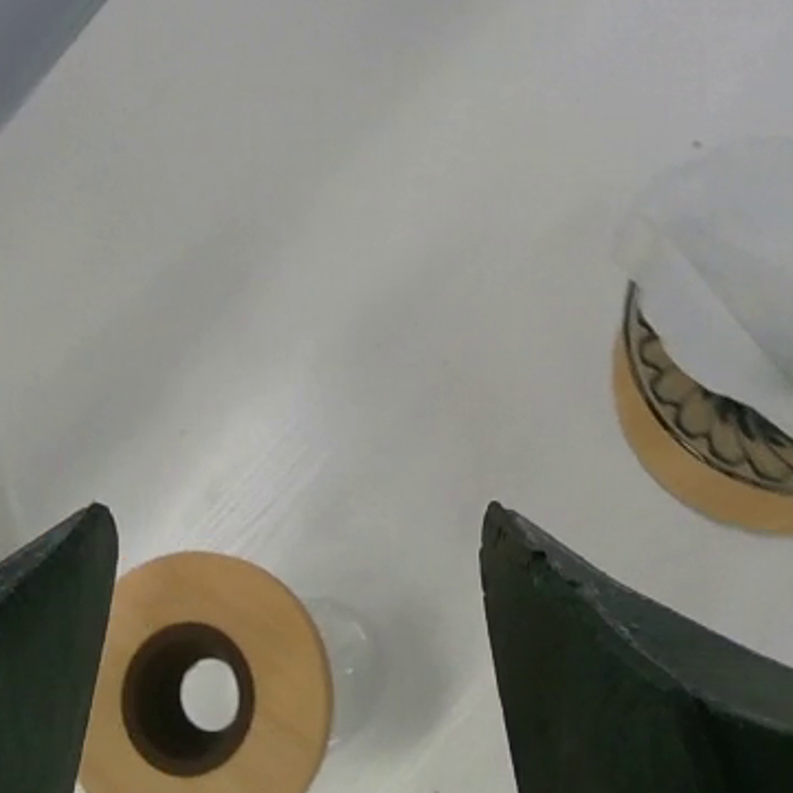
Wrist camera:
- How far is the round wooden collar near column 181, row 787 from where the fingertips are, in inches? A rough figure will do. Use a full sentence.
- The round wooden collar near column 181, row 787 sits 9 in from the gripper's fingertips.
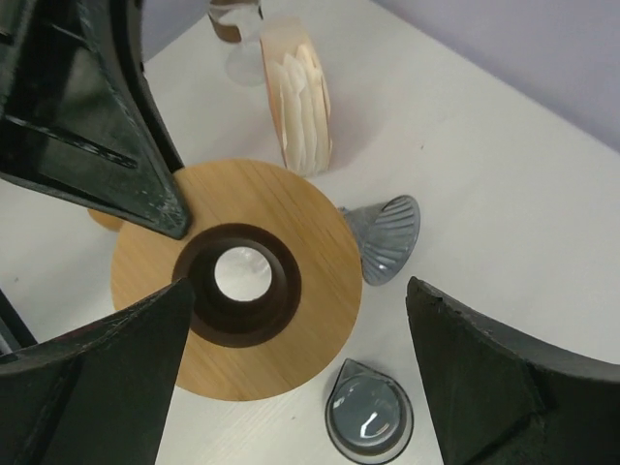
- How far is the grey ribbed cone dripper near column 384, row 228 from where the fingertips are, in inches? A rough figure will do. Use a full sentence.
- The grey ribbed cone dripper near column 384, row 228 sits 11 in from the gripper's fingertips.
